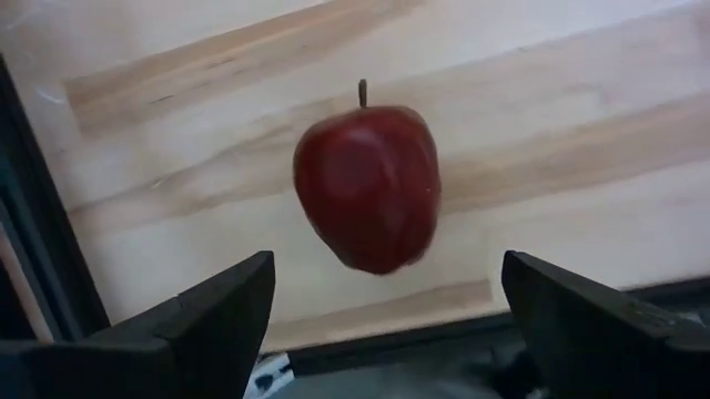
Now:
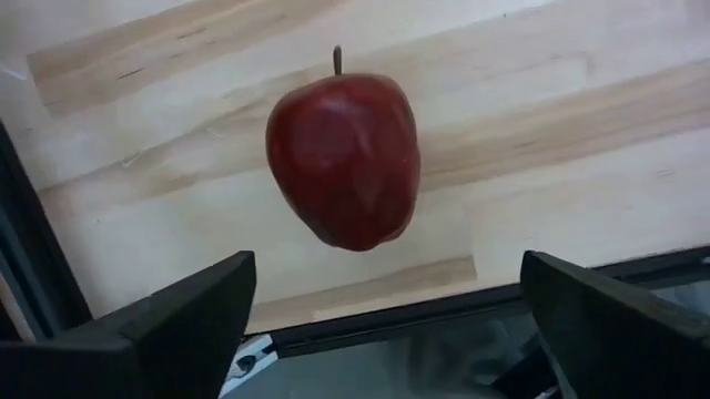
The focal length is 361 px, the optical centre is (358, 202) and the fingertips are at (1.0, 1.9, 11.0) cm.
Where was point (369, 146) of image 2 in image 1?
[394, 176]
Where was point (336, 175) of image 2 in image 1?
[362, 203]
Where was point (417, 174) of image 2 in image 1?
[439, 202]
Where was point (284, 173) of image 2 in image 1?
[311, 199]
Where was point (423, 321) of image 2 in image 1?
[433, 344]
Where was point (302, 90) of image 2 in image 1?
[330, 121]
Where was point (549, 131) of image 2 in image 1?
[564, 159]
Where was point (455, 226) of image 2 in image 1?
[473, 250]
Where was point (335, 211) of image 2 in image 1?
[360, 237]
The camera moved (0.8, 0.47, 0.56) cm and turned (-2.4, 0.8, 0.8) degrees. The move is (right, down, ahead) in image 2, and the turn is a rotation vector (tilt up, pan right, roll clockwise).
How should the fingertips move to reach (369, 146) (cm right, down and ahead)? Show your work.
Same point in image 1: (394, 176)
Lens distortion: small
Corrected for the turn = (394, 176) rotated by (2.4, -0.8, -0.8) degrees = (389, 160)
Disparity in x = 389 - 369 = 20 px
Pixels from centre = 389 - 358 = 31 px
Depth = (focal length · move right - pixels from centre · move ahead) / disparity = (361 · 0.8 - 31 · 0.56) / 20 = (288.8 - 17.36) / 20 = 271.44 / 20 = 13.6 cm
Right of the camera = (x - centre x) · depth / focal length = (369 - 358) · 13.6 / 361 = 0.4 cm
Down from the camera = (y - centre y) · depth / focal length = (146 - 202) · 13.6 / 361 = -2.1 cm
Offset = (right, down, depth) - fingertips = (0.4, -2.1, 13.6) - (1.0, 1.9, 11.0) = (-0.6, -4.0, 2.6) cm
Between the fingers? no
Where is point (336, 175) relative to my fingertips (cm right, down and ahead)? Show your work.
Same point in image 1: (362, 203)
Lens distortion: small
Corrected for the turn = (362, 203) rotated by (2.4, -0.8, -0.8) degrees = (357, 188)
Disparity in x = 357 - 336 = 21 px
Pixels from centre = 357 - 358 = -1 px
Depth = (focal length · move right - pixels from centre · move ahead) / disparity = (361 · 0.8 - (-1) · 0.56) / 21 = (288.8 - (-0.56)) / 21 = 289.36 / 21 = 13.8 cm
Right of the camera = (x - centre x) · depth / focal length = (336 - 358) · 13.8 / 361 = -0.8 cm
Down from the camera = (y - centre y) · depth / focal length = (175 - 202) · 13.8 / 361 = -1.0 cm
Offset = (right, down, depth) - fingertips = (-0.8, -1.0, 13.8) - (1.0, 1.9, 11.0) = (-1.8, -2.9, 2.8) cm
Between the fingers? no
